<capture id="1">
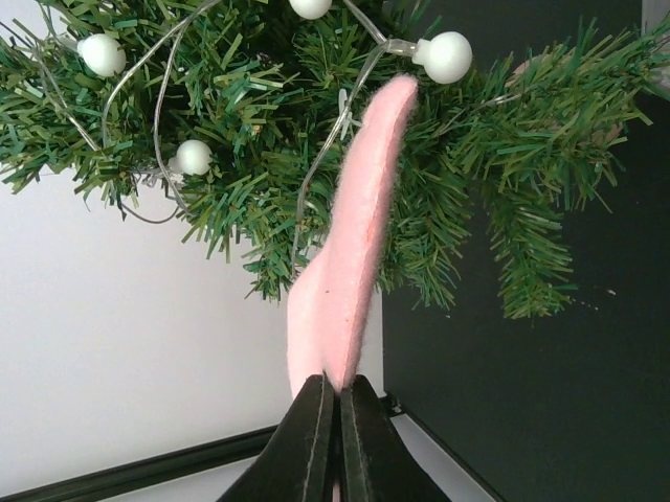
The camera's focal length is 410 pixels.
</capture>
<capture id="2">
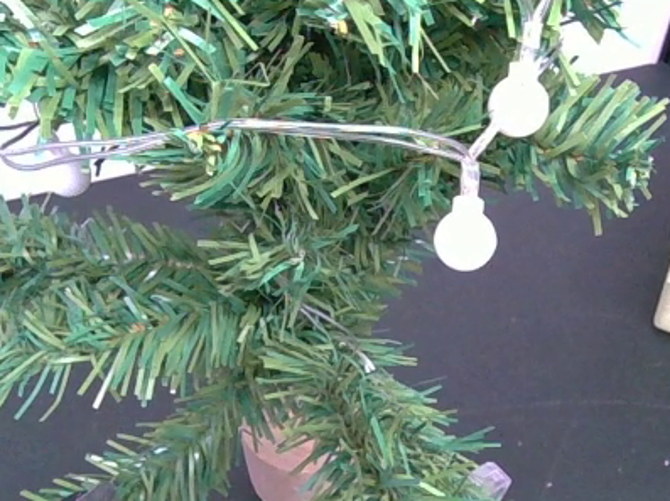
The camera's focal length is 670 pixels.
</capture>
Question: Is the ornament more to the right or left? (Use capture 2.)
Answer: right

